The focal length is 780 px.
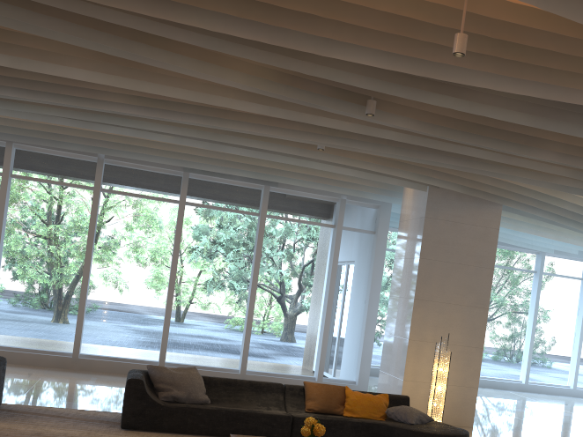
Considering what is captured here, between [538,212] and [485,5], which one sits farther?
[538,212]

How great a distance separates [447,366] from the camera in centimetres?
1053

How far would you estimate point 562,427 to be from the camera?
1285 centimetres

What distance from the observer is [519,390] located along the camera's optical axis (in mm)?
18558

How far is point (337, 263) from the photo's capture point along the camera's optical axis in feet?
45.9

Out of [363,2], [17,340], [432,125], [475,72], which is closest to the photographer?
[363,2]

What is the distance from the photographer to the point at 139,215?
1366 cm

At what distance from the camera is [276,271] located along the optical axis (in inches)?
551

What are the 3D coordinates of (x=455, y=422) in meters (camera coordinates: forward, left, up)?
(11.65, -2.53, -3.14)

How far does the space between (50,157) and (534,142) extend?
8.39m

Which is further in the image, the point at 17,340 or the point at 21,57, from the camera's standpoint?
the point at 17,340

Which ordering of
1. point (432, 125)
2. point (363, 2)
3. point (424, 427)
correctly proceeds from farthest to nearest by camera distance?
point (424, 427)
point (432, 125)
point (363, 2)

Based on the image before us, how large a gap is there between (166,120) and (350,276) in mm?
5899

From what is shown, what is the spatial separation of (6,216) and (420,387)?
7.21m

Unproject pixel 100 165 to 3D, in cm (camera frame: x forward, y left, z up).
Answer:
(1338, 309, 84)

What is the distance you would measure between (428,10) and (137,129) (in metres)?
5.96

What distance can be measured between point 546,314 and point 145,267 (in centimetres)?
1053

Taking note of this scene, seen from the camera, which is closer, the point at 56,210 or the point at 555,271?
the point at 56,210

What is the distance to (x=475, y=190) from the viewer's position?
11.5 metres

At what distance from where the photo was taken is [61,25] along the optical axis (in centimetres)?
643

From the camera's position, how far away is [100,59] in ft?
25.5

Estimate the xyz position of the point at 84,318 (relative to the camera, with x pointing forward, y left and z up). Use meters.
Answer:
(13.39, 3.43, -1.69)

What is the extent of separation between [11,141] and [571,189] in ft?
28.6
